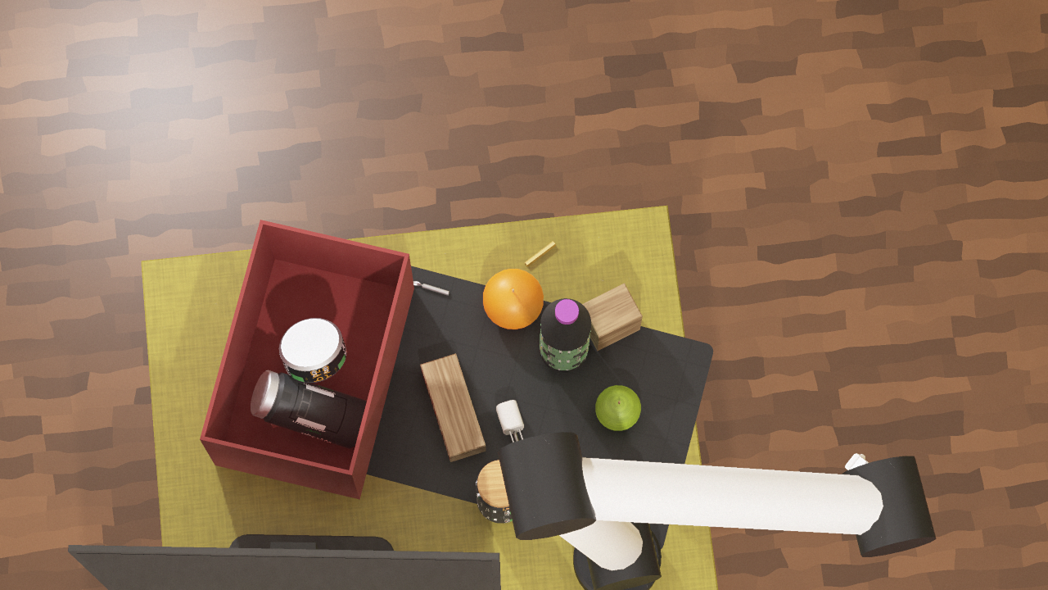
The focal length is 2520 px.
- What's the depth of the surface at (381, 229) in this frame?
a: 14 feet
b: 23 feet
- a
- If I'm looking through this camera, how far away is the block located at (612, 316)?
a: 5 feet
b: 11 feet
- b
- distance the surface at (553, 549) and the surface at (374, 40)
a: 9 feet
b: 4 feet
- b
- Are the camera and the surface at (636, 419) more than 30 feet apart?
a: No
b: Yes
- a
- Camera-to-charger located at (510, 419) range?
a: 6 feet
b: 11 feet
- b
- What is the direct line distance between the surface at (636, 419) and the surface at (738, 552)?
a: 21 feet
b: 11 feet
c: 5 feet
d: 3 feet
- d
